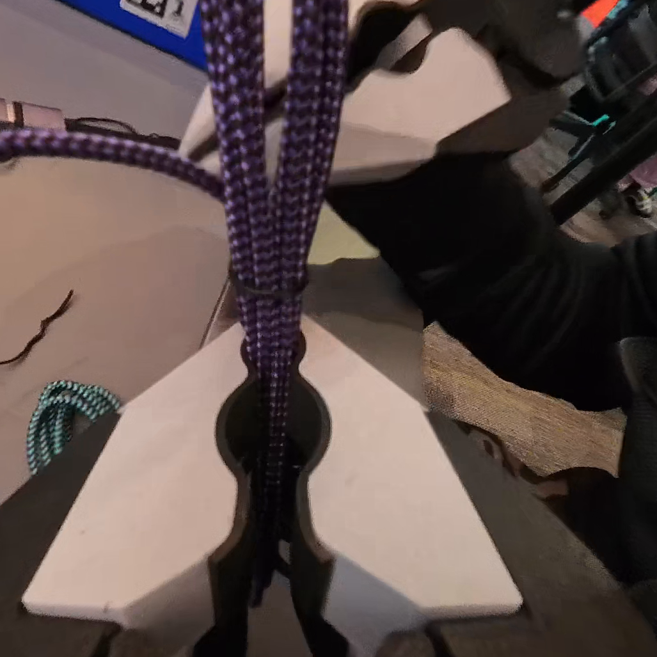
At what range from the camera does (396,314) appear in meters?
0.319

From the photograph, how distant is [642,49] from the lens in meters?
2.314

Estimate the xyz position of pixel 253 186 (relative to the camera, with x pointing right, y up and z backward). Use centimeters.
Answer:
(-1.4, 2.3, -8.7)

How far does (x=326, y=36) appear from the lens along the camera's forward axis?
8.3cm

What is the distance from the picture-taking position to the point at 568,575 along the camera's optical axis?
0.068 metres

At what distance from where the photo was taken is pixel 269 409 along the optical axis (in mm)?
113

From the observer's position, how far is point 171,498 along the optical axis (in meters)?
0.073

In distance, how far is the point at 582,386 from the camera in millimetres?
382

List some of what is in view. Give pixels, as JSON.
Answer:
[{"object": "teal braided cable", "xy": [61, 412]}, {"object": "purple braided cable", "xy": [276, 34]}]

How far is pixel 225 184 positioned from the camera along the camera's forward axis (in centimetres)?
8.7
